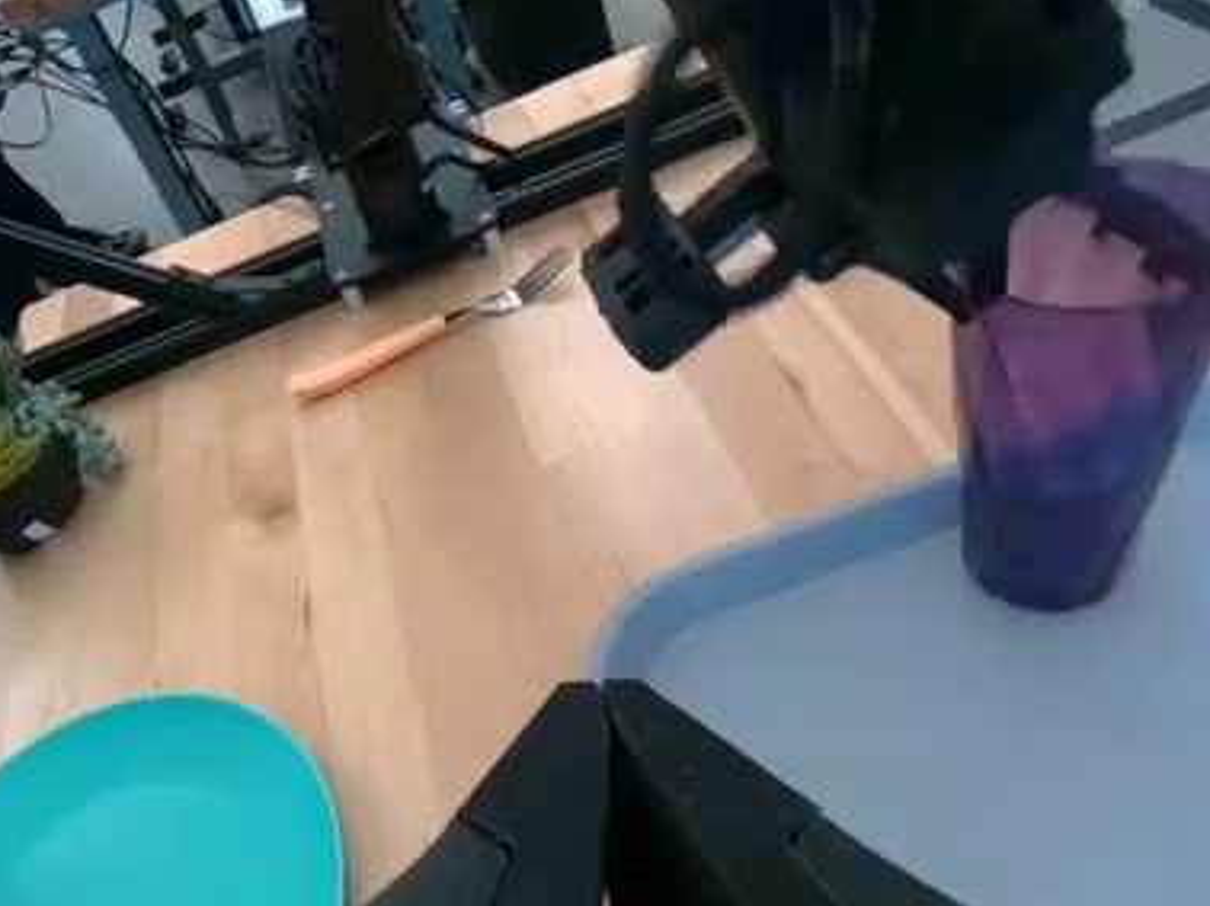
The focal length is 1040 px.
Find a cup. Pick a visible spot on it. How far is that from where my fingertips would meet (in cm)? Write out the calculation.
Where the fingertips would meet: at (593, 736), depth ~ 10.9 cm
Cup: at (1083, 385), depth ~ 32.7 cm
Forward = object depth - fingertip depth = 32.7 - 10.9 = 21.8 cm
Right of the fingertips ~ 17.6 cm
Down from the fingertips ~ -7.3 cm
Straight-line distance = sqrt(forward**2 + right**2 + down**2) = sqrt(21.8**2 + 17.6**2 + (-7.3)**2) = 29.0 cm
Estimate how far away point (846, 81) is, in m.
0.228
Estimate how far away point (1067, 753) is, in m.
0.386
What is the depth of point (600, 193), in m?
0.737
